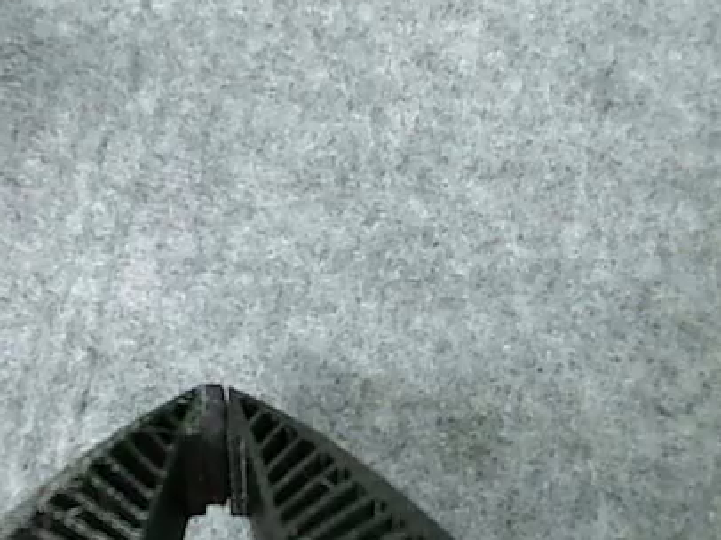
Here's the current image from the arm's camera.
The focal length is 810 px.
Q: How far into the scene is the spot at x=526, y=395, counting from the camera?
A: The camera is 14.2 centimetres from the spot at x=526, y=395.
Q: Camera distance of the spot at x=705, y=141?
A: The spot at x=705, y=141 sits about 14.8 centimetres away.
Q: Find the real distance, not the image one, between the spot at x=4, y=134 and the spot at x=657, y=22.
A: roughly 12.4 centimetres
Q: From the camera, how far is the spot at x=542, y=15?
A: About 15.4 centimetres from the camera.
